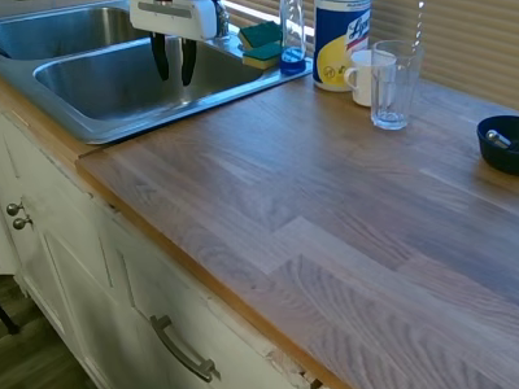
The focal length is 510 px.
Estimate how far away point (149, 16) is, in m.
0.98
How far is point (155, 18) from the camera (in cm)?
97.8
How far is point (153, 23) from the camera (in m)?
0.98
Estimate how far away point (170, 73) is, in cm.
104.4
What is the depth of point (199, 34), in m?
0.93
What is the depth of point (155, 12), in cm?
97.2
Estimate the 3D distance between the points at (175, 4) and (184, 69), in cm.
12.2
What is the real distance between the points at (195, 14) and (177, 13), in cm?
5.4
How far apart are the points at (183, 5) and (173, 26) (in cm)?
5.2
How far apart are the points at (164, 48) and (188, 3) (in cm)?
14.3
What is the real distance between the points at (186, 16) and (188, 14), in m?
0.006
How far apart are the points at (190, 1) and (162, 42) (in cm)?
13.8
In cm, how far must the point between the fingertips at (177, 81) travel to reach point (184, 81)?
3.6
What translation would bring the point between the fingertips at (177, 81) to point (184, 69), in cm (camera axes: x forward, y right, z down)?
-4.0, 2.5, -1.6
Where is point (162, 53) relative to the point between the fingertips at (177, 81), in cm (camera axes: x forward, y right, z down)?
-1.7, -2.4, -5.1
